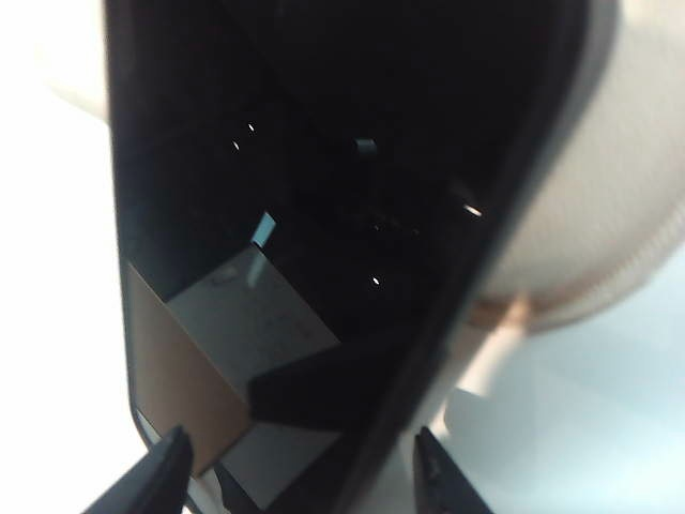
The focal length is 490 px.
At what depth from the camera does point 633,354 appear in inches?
4.11

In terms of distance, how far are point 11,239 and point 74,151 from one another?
0.075 metres

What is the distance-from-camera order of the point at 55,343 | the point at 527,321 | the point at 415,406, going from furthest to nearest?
the point at 55,343 > the point at 415,406 > the point at 527,321

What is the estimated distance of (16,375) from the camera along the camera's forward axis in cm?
26.0

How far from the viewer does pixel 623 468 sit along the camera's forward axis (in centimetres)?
10.6

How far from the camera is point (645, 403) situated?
104 mm

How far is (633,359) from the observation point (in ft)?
0.343

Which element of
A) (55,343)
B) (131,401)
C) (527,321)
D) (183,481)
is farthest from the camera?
(55,343)

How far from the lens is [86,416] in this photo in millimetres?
224

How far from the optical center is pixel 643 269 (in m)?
0.100

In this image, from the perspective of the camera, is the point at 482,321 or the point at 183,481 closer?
the point at 183,481

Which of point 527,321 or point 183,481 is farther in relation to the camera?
point 527,321

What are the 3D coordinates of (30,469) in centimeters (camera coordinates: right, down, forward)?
(-16.7, 11.2, 25.5)

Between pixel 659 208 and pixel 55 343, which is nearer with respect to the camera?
pixel 659 208

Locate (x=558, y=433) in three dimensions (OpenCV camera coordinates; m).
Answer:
(0.049, 0.041, 0.113)

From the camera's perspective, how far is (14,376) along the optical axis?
0.858ft

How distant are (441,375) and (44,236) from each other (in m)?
0.210

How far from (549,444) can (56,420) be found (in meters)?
0.230

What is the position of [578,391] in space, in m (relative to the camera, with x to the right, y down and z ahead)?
(0.052, 0.031, 0.111)

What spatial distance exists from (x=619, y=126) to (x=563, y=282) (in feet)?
0.108

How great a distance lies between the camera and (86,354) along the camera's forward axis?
22.2 cm

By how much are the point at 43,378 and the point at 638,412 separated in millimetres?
258

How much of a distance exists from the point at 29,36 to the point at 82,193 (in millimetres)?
95
